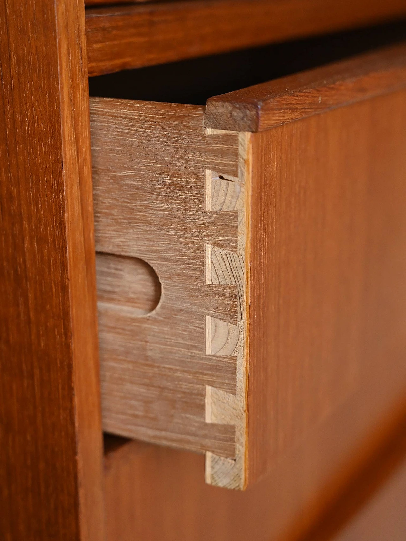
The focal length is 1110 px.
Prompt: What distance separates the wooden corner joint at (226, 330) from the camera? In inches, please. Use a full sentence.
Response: Seen from the camera, the wooden corner joint at (226, 330) lies at a depth of 16.7 in.

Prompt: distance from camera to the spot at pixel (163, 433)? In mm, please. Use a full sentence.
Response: In camera coordinates, the spot at pixel (163, 433) has a depth of 452 mm.

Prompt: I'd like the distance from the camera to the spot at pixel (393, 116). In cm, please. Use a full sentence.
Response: The spot at pixel (393, 116) sits 53.7 cm from the camera.

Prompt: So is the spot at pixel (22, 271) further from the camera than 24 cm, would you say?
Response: yes

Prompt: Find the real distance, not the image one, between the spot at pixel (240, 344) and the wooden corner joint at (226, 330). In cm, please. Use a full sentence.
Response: The direct distance between the spot at pixel (240, 344) and the wooden corner joint at (226, 330) works out to 0.7 cm.

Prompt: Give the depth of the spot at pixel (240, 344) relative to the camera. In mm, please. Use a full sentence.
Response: The z-distance from the camera to the spot at pixel (240, 344) is 422 mm.

